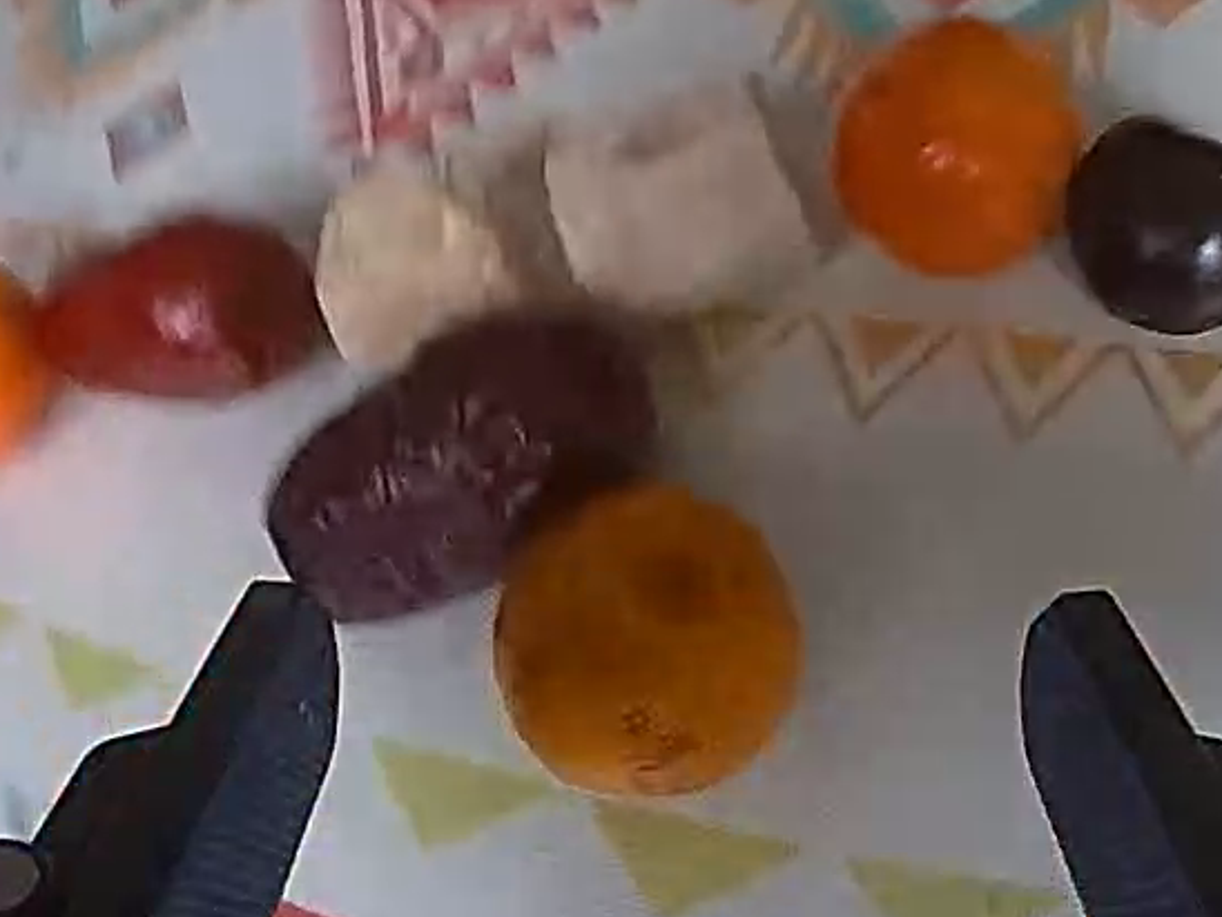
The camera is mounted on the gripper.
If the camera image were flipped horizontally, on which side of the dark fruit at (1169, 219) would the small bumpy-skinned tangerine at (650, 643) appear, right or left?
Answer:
Right
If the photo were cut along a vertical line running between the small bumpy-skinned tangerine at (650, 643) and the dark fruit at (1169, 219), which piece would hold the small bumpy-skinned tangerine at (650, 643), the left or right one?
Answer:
Left
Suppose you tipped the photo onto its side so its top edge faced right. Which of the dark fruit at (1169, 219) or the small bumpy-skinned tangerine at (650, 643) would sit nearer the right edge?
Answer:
The dark fruit
